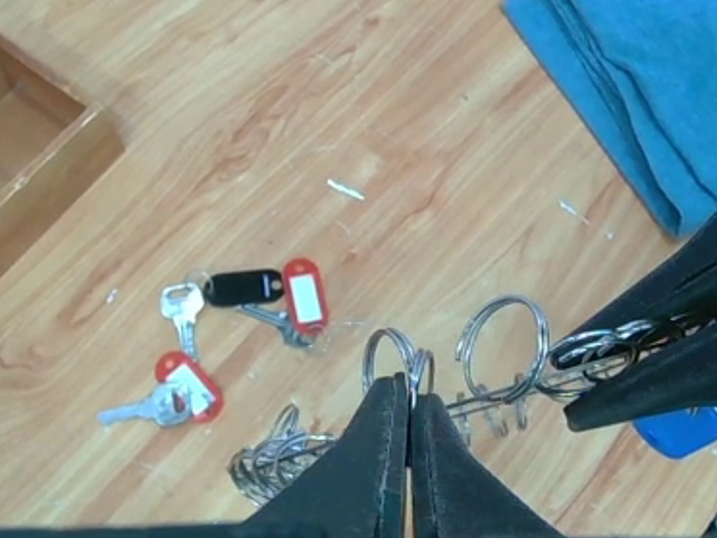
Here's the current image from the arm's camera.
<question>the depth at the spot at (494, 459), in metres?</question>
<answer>0.418 metres.</answer>
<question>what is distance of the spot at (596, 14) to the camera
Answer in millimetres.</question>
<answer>517 millimetres.</answer>
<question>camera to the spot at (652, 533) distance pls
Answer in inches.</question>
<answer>15.8 inches.</answer>
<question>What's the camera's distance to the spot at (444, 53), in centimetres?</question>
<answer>53.0 centimetres.</answer>
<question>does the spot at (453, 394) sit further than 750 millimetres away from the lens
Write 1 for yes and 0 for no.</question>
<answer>0</answer>
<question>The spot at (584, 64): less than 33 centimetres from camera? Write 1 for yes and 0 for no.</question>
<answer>0</answer>
